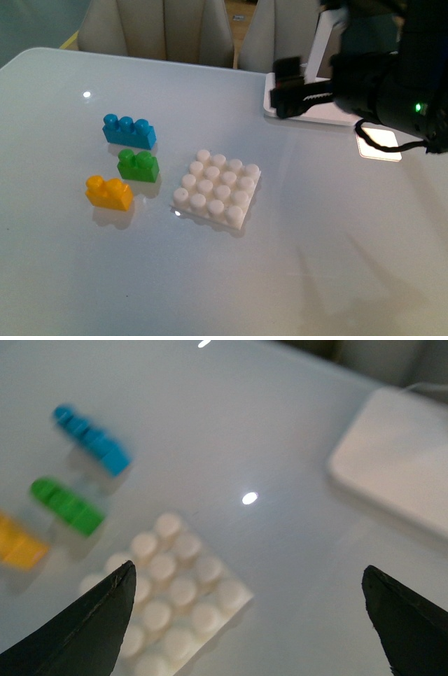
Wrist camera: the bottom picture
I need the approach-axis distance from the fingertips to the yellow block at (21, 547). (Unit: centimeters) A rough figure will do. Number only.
16
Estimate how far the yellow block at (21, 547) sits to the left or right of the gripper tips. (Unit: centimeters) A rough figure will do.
left: 22
